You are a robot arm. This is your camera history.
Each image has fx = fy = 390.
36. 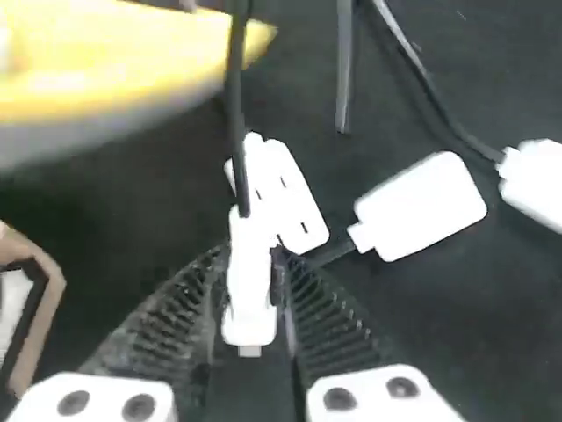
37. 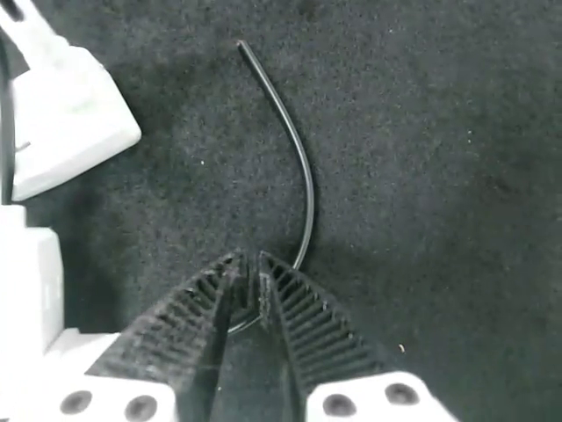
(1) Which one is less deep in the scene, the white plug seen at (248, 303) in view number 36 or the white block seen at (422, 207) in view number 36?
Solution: white plug
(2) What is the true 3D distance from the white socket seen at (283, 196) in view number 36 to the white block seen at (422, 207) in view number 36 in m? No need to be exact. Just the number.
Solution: 0.06
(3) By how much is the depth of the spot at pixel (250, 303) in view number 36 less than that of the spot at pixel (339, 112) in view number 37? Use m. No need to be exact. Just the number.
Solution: 0.05
